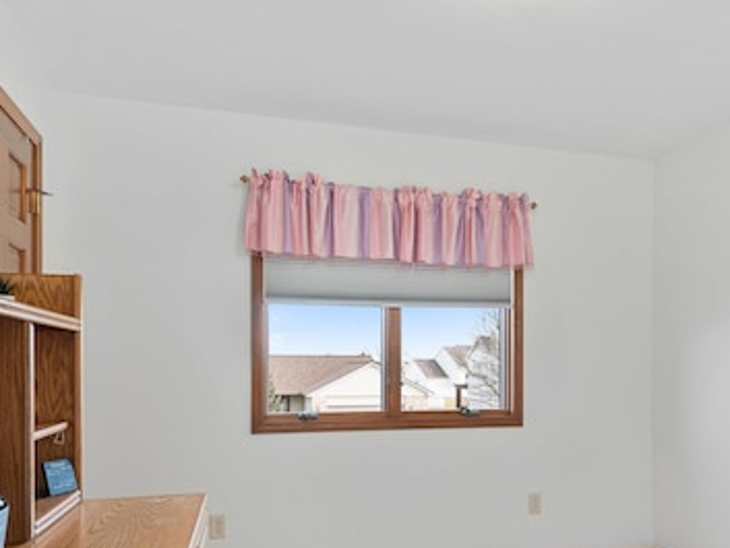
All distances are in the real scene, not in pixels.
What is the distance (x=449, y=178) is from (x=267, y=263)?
1.14 m

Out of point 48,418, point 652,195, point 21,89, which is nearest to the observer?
point 48,418

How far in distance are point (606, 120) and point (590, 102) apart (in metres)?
0.29

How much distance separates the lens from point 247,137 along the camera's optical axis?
11.5ft

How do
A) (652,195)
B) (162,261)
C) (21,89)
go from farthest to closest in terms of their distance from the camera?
(652,195), (162,261), (21,89)

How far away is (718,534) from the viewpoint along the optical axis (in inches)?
121

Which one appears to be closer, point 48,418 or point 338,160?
point 48,418

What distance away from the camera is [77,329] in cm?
210

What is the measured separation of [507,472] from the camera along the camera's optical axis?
3491mm

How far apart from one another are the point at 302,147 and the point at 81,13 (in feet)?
3.91

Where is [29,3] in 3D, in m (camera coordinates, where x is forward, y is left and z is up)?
(2.59, 1.18, 0.95)

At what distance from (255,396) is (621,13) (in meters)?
2.39

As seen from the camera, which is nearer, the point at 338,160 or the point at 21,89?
the point at 21,89

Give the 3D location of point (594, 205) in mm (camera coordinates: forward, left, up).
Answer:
(3864, -1443, 416)

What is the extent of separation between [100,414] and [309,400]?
1.02m

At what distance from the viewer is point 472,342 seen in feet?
12.1

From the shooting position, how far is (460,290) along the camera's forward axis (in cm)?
364

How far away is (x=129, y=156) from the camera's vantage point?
11.1ft

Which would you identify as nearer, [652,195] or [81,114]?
[81,114]

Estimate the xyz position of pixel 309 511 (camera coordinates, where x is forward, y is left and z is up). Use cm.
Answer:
(326, 29, -128)

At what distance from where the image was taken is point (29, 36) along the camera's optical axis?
2.82 metres

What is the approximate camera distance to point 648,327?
12.5 feet

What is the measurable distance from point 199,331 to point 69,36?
137 centimetres
